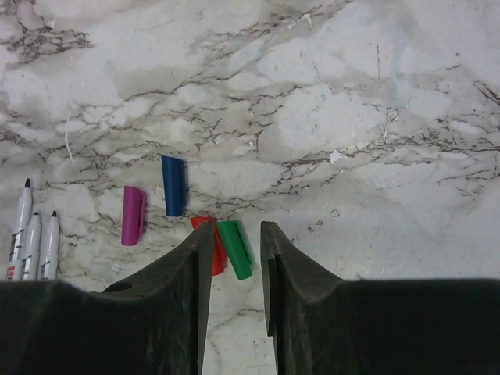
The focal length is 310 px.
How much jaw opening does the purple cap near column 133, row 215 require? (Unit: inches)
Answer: about 0.6 inches
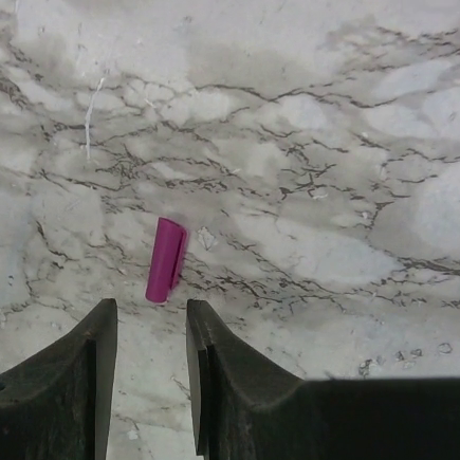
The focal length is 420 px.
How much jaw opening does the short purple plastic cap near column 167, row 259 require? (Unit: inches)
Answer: about 0.6 inches
